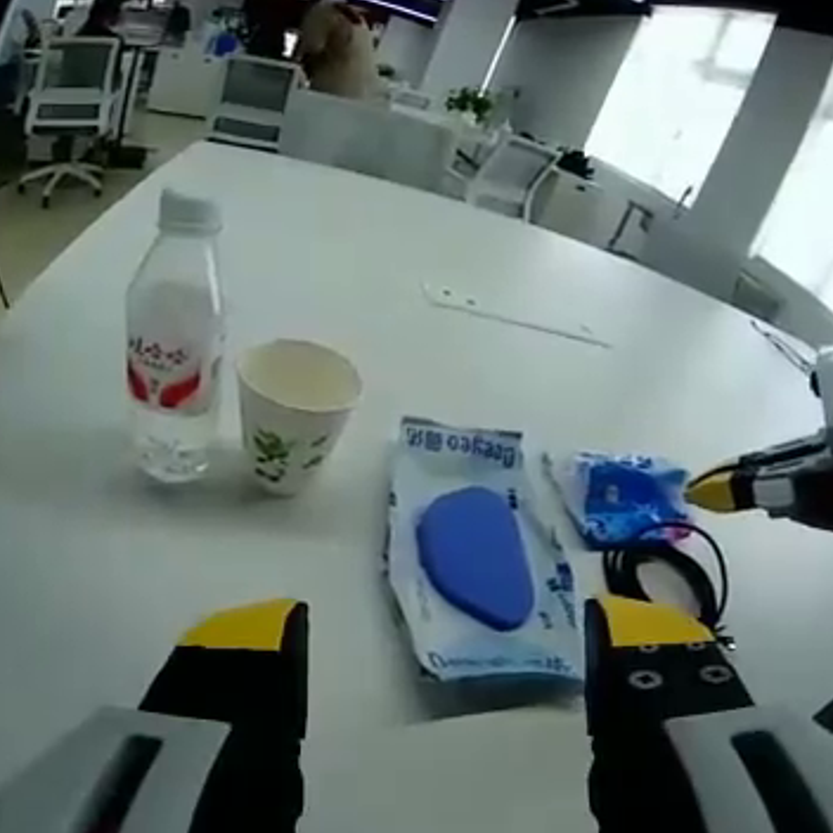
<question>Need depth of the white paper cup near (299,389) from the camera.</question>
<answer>That's 11.9 in.</answer>
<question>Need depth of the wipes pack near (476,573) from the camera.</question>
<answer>That's 11.6 in.</answer>
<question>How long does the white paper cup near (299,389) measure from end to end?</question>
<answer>I'd guess 3.4 in.</answer>
